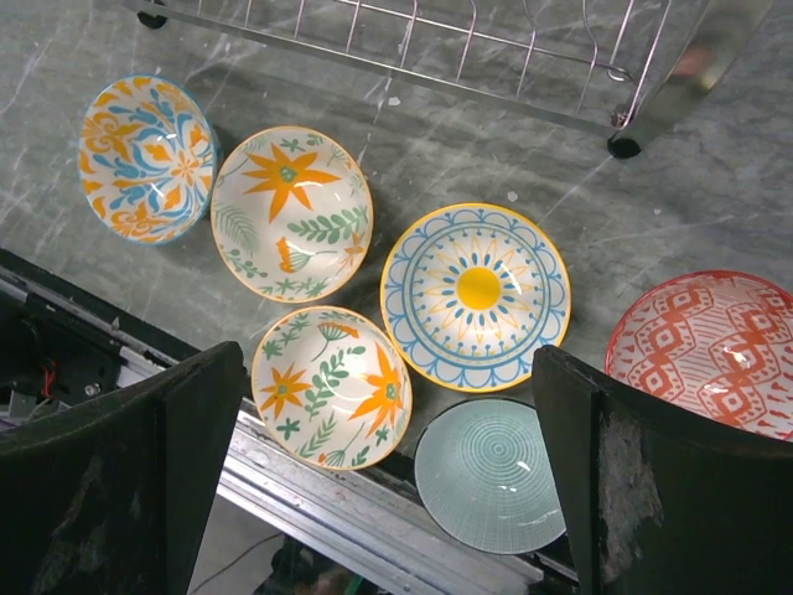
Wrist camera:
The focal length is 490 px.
Q: Relative to the hand, does the dish rack seen at x=579, y=73 fall on the left or right?
A: right
Q: What distance separates the dish rack seen at x=579, y=73 from the camera, in mm? No need to be exact. Leave out the unit.
A: 331
Q: Can you see if the orange-flower bowl seen at x=331, y=381 is left of the fingertips? Answer yes or no.
A: Yes.
Q: Checking: how far is the floral bowl seen at x=150, y=149 from my camera right now, in mm? No need to be exact. Leave out the unit.
A: 399
Q: How far does the floral bowl seen at x=150, y=149 sit to either side of the jaws, in mm? No need to be exact.
A: 209 to the left
Q: how much further forward from the jaw tips to the orange-flower bowl seen at x=331, y=381
I need it in mm. No need to be exact. Leave out the unit.
A: 115
